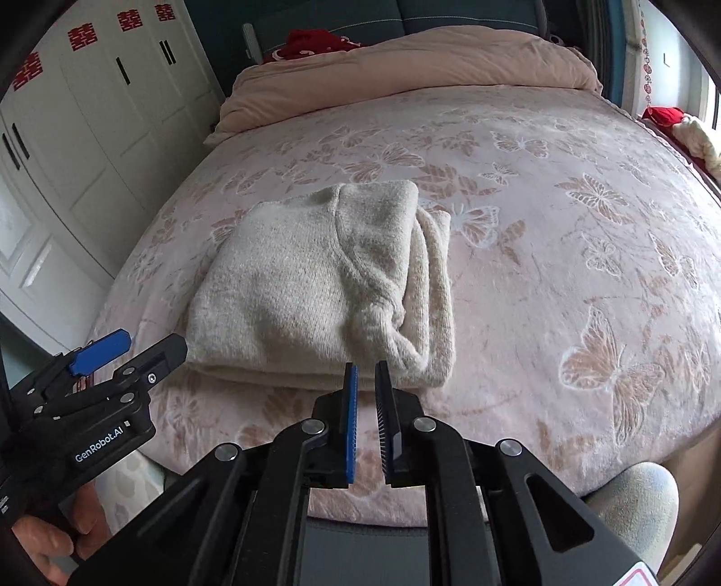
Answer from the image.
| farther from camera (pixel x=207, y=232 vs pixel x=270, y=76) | Pixel x=270, y=76 |
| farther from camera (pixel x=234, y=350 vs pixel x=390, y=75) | Pixel x=390, y=75 |
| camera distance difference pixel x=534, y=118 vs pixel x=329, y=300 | 29.6 cm |
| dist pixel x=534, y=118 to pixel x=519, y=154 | 29.0 cm |
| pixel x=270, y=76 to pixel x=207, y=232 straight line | 87.4 cm |
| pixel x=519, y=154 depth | 41.7 cm |
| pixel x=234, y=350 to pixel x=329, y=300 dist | 9.4 cm |
